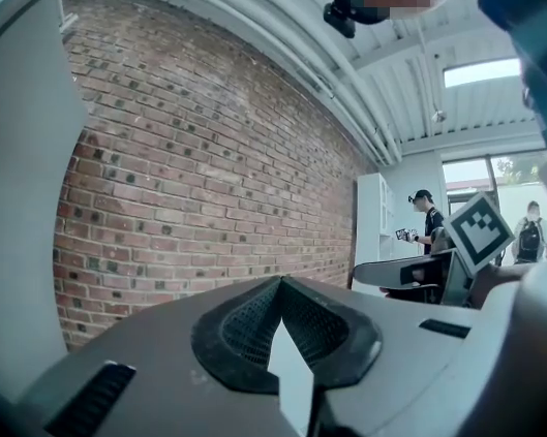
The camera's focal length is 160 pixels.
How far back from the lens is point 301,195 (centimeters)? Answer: 107.9 centimeters
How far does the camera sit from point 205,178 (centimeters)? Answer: 66.8 centimeters
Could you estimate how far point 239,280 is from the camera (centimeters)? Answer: 78.4 centimeters
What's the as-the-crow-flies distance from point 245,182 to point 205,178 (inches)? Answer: 8.4 inches
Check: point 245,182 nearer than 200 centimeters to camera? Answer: yes
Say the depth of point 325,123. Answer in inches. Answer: 52.1 inches
